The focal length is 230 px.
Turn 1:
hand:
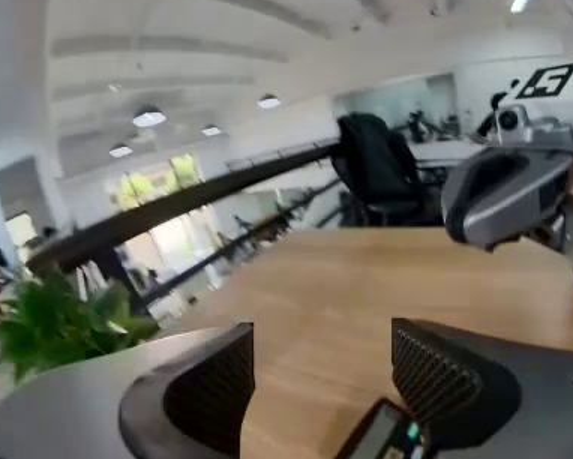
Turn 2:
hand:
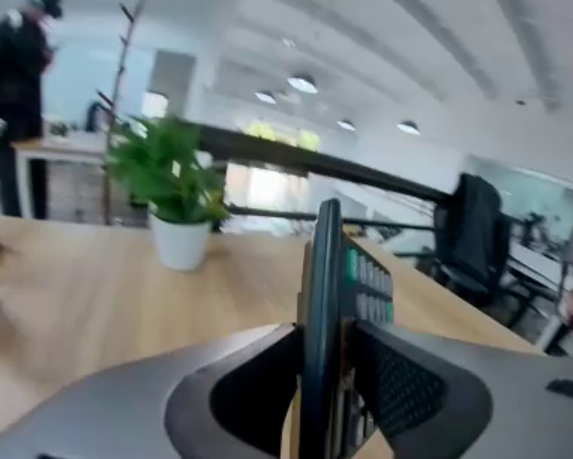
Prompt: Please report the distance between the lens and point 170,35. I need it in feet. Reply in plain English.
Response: It's roughly 11.5 ft from the lens.

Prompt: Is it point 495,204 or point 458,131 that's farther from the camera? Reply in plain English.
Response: Farther: point 458,131

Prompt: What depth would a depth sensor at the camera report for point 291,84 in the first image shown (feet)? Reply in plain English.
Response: About 20.0 ft from the camera.

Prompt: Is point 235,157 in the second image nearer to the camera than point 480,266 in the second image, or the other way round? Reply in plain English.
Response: Point 235,157 in the second image is nearer the lens.

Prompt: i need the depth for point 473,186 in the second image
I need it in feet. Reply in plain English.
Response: It's about 3.3 ft away.

